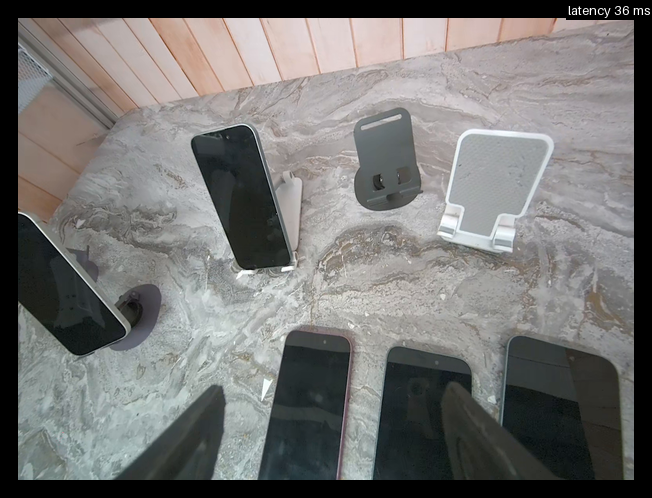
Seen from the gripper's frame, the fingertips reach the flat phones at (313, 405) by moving 1.5 cm left, 14.1 cm down and 9.2 cm forward.
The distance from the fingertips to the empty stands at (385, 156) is 23.7 cm.
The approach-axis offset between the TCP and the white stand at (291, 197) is 28.7 cm.
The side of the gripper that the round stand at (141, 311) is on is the left.
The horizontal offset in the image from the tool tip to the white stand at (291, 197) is 5.1 cm left.
